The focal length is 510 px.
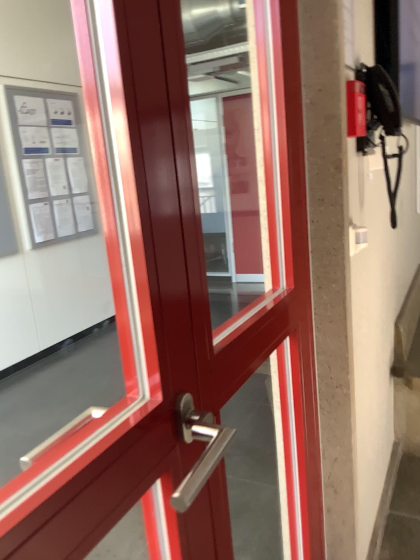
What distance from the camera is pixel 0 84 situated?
3.61 meters

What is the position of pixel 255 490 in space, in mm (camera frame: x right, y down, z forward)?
(197, 906, 2178)

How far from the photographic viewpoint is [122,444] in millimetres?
566

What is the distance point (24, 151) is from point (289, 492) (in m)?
3.36

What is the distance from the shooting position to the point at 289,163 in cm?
109

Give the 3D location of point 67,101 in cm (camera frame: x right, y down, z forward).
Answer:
(-119, -150, 423)

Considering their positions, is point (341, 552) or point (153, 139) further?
point (341, 552)

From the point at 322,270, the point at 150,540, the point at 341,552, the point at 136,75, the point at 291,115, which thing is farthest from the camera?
the point at 341,552

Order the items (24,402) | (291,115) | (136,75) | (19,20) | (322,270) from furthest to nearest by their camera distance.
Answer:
(19,20) > (24,402) > (322,270) > (291,115) > (136,75)

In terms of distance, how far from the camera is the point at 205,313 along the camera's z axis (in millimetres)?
723

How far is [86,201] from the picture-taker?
4556 mm

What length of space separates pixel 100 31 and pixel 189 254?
284mm

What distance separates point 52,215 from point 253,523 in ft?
9.73

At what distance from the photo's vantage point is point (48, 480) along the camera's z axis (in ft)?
1.57

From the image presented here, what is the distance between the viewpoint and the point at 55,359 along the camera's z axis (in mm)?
4077

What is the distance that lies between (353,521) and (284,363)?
1.95 ft

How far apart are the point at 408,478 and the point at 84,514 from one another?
2028mm

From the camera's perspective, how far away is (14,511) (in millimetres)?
444

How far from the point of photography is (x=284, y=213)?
1.10 meters

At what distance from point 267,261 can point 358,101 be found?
0.56 meters

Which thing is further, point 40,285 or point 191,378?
point 40,285

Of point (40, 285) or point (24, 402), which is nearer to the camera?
point (24, 402)

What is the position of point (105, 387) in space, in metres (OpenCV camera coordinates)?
(-0.72, 0.74, 3.46)
